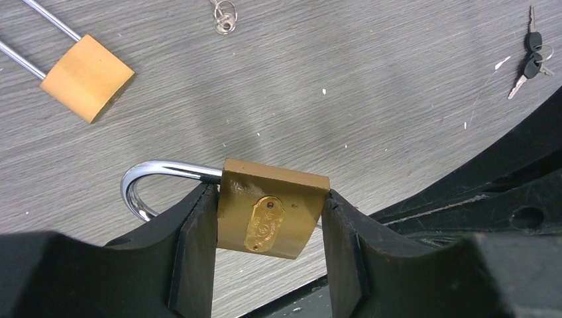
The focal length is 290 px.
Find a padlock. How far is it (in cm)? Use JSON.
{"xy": [87, 81], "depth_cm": 22.5}
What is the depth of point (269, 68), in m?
0.276
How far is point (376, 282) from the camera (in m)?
0.069
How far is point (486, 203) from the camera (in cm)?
11.3
